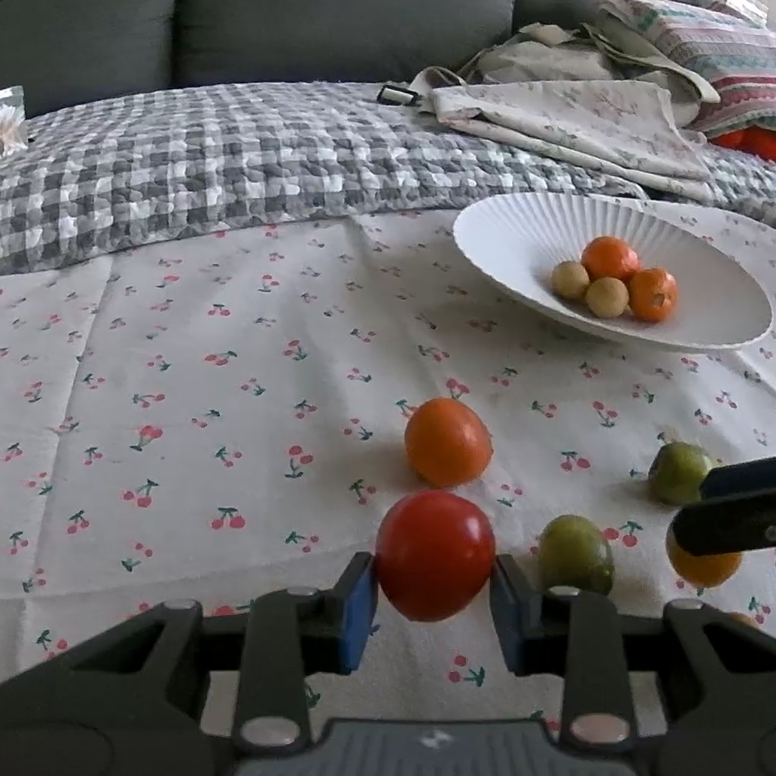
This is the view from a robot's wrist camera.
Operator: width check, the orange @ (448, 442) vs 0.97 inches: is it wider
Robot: yep
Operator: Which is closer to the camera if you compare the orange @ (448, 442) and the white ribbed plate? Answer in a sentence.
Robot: Between the orange @ (448, 442) and the white ribbed plate, the one closer to the camera is the orange.
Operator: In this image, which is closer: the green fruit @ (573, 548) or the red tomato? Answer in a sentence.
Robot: Of the green fruit @ (573, 548) and the red tomato, the one in front from the camera's view is the red tomato.
